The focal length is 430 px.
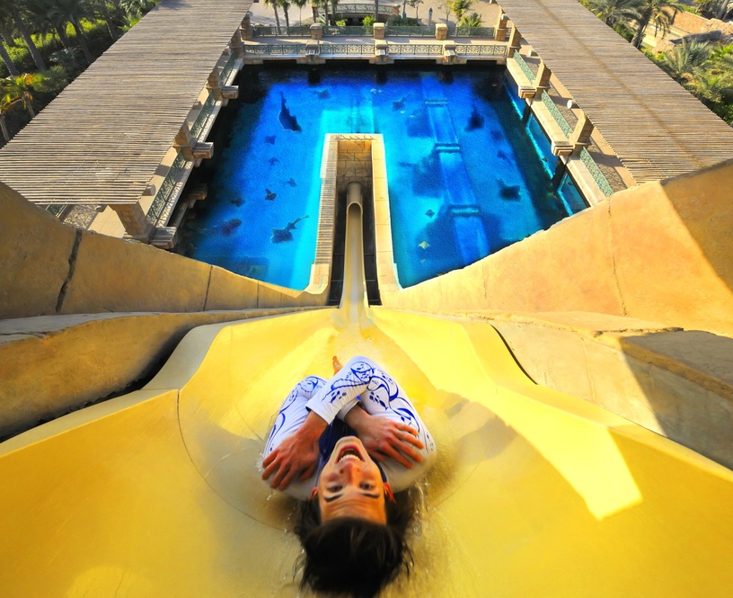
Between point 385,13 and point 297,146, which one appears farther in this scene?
point 385,13

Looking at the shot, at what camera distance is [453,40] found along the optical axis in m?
17.7

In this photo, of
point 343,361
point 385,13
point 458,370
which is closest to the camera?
point 458,370

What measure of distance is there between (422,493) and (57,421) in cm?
138

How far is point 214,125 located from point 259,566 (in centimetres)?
1452

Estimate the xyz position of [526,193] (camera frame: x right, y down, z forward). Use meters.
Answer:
(4.48, -2.93, 12.00)

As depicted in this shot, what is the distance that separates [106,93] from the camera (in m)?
10.8

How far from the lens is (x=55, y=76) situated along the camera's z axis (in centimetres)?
1778

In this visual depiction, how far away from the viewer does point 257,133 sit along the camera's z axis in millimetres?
13684

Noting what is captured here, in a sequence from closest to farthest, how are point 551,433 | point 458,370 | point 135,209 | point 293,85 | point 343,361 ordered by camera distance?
point 551,433
point 458,370
point 343,361
point 135,209
point 293,85

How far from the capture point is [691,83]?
16.2m

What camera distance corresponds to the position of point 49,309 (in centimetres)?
189

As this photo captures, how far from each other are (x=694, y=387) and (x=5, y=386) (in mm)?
2246

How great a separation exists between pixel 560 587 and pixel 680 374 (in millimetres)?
849

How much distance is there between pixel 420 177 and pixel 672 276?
1067 cm

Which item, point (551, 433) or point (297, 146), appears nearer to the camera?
point (551, 433)

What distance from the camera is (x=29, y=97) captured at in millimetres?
15826

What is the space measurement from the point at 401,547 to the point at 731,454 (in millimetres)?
1032

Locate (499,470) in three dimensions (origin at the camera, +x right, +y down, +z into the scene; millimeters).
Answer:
(539, 692, 1734)

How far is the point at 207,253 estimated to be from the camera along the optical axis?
10.6 m

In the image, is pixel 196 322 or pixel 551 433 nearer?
pixel 551 433

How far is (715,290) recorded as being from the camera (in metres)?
2.08

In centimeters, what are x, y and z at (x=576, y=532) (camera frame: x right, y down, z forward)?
(63, 70, 128)
